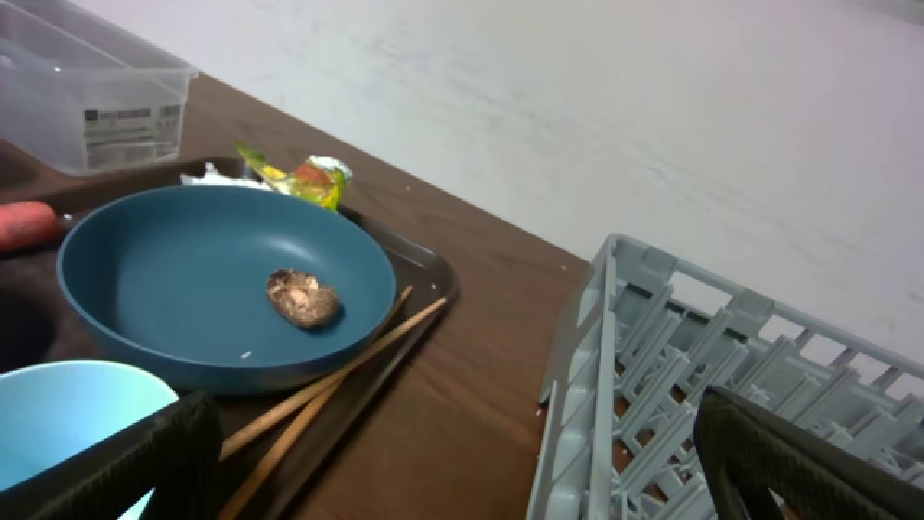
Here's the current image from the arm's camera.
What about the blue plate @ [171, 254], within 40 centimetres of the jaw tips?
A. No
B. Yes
B
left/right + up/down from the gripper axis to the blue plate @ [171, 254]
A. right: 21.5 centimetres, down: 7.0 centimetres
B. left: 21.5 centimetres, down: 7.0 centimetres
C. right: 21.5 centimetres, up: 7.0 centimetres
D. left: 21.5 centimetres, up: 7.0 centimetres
B
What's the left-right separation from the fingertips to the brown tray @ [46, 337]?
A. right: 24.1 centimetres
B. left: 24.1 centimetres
B
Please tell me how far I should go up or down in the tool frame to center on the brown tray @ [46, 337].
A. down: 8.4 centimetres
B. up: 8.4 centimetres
A
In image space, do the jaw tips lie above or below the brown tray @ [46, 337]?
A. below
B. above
A
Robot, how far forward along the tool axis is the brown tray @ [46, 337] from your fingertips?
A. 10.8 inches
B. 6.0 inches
B
